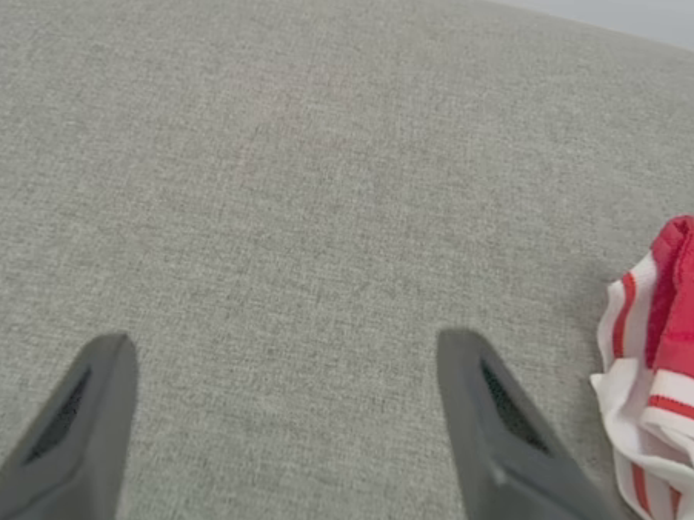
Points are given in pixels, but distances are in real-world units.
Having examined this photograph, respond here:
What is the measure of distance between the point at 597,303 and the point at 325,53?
166 millimetres

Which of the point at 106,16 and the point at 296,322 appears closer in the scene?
the point at 296,322

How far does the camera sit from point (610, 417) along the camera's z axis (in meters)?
0.212

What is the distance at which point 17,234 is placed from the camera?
23.8 centimetres

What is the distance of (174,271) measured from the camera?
0.780 ft

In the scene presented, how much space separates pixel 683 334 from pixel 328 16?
0.231 metres

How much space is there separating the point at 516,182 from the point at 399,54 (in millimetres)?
93

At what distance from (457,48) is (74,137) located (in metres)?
0.182

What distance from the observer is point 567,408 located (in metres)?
0.225

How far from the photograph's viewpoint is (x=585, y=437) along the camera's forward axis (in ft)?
0.724

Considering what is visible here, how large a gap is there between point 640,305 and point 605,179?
0.282 ft

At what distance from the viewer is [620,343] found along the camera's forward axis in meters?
0.229

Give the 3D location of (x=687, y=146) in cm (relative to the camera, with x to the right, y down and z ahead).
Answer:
(14.1, -4.8, 31.9)

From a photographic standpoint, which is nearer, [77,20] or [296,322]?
[296,322]

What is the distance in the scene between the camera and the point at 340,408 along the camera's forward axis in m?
0.215

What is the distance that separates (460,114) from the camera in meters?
0.314

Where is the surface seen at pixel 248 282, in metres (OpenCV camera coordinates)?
(-0.034, 0.007, 0.239)

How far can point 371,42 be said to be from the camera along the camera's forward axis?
0.346 meters

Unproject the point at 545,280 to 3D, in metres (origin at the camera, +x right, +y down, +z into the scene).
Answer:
(0.065, 0.007, 0.256)

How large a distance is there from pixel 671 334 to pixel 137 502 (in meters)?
0.150

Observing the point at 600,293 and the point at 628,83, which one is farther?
the point at 628,83
